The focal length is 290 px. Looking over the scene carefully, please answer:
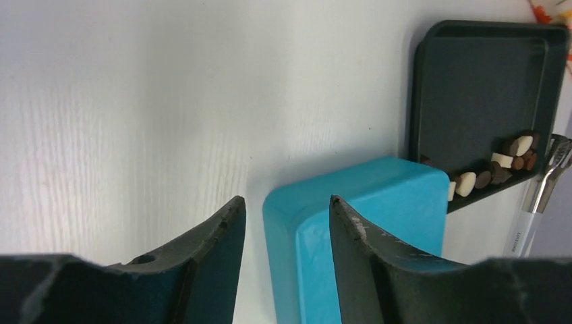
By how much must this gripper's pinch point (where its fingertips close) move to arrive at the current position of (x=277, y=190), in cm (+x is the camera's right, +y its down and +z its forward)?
(-1.1, 0.7, 12.8)

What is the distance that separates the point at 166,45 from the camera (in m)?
0.207

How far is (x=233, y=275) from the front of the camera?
0.361 feet

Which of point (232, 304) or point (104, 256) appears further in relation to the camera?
point (104, 256)

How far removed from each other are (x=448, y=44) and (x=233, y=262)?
369mm

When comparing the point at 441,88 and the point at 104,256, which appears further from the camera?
the point at 441,88

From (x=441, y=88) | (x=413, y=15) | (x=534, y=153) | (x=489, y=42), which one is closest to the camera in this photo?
(x=413, y=15)

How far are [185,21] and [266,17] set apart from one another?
0.065 meters

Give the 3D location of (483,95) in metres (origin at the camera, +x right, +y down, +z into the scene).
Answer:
(0.273, -0.096, 0.409)

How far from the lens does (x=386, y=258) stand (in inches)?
2.73

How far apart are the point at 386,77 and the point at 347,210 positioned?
0.797 feet

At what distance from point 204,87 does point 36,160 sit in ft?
0.394

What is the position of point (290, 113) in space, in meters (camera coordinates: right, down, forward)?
(0.000, -0.045, 0.268)

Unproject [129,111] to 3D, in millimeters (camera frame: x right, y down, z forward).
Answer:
(-114, -37, 205)

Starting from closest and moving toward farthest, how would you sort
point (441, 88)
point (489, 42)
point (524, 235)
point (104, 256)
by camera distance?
point (104, 256) → point (441, 88) → point (489, 42) → point (524, 235)

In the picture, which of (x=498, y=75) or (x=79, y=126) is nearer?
(x=79, y=126)

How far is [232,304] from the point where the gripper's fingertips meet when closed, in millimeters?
57

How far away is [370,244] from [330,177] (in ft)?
0.695

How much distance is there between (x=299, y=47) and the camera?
0.257 meters

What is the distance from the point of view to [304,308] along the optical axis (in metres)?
0.247

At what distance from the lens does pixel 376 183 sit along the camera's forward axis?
0.274 meters

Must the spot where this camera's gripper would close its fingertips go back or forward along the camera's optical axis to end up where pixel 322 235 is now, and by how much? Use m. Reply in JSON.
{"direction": "forward", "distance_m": 0.090}

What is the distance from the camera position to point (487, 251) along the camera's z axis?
528mm

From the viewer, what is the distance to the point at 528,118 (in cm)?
48.7

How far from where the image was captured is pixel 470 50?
1.220 ft

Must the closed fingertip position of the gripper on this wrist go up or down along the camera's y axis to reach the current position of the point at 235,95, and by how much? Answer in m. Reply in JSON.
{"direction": "up", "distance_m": 0.074}

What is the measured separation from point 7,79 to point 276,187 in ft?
0.663
